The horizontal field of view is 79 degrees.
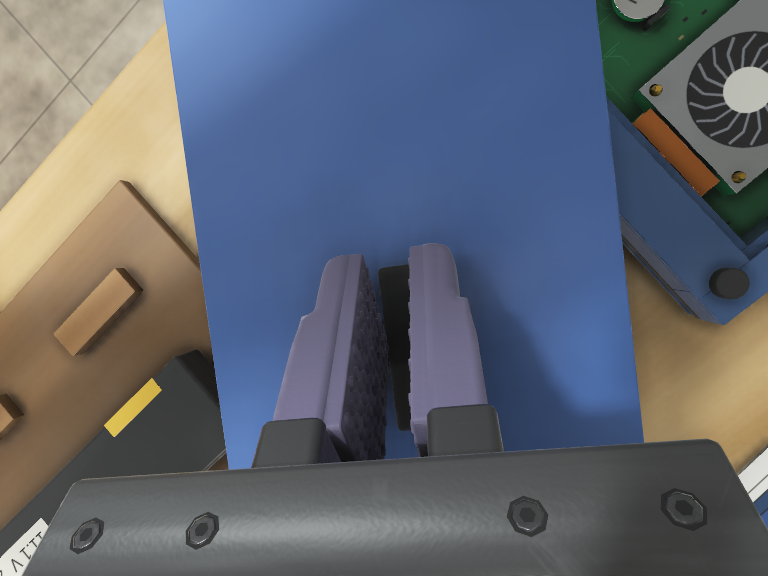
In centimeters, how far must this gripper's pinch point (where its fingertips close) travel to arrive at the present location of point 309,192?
4.6

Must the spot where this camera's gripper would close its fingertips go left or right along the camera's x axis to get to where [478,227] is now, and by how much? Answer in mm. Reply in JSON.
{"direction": "right", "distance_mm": 24}

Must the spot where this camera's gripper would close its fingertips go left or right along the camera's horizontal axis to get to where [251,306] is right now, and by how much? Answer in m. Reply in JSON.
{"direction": "left", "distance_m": 0.047}

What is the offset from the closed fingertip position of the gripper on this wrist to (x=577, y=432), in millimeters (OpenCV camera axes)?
(53, 39, 6)

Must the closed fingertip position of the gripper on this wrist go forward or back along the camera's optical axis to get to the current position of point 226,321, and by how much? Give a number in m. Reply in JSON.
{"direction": "forward", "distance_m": 0.020}

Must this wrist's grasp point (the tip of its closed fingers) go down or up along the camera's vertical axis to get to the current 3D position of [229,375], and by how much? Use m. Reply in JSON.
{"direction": "down", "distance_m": 0.025}

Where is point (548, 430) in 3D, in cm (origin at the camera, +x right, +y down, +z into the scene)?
(4.9, 4.3, 13.9)

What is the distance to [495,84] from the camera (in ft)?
0.445

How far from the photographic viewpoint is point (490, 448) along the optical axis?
7.0 cm

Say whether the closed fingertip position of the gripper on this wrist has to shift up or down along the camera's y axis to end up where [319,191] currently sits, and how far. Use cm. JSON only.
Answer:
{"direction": "up", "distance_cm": 3.4}

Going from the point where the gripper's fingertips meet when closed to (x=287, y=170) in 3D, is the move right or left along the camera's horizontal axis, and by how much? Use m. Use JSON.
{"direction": "left", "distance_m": 0.034}

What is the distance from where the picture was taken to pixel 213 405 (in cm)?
21.4

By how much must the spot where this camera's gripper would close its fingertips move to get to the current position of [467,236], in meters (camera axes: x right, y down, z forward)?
(0.021, -0.020, 0.008)

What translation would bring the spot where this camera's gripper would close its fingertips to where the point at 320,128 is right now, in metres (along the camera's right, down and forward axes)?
(-0.024, -0.053, 0.013)

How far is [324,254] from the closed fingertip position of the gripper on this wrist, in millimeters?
31

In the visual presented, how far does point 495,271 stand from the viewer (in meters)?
0.138

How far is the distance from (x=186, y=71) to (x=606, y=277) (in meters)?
0.145

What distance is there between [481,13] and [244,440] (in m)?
0.151

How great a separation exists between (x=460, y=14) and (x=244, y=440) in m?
0.148

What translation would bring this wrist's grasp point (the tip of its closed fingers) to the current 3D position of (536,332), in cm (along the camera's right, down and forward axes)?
(4.1, 0.9, 0.6)
